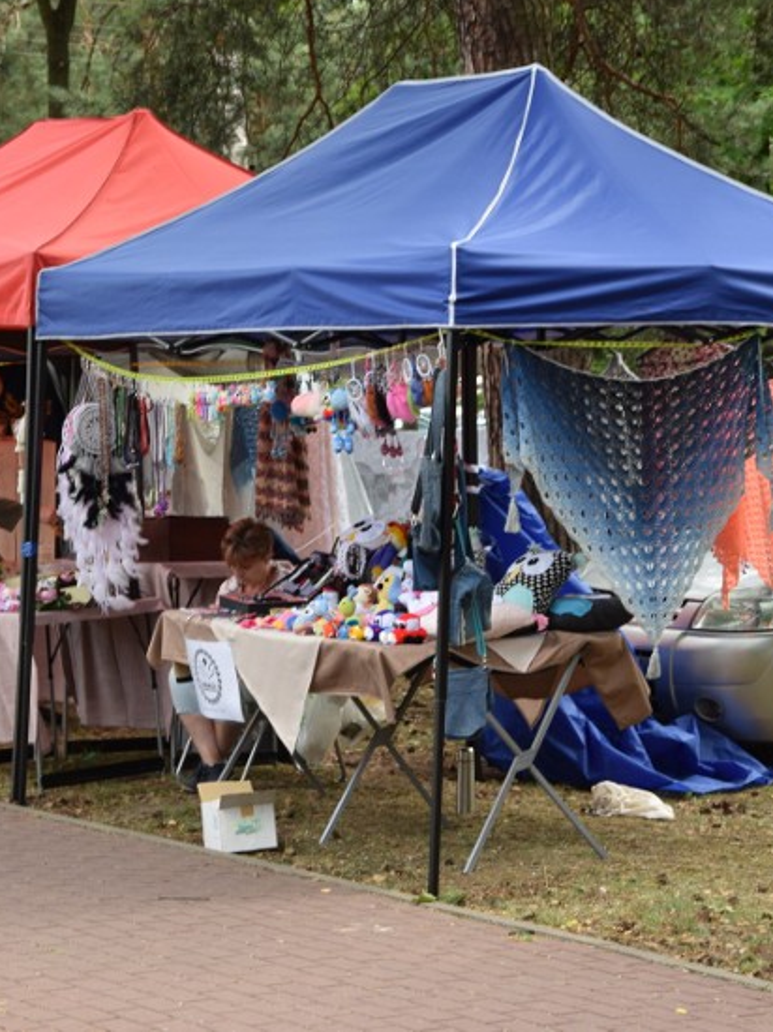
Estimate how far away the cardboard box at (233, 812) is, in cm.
830.5
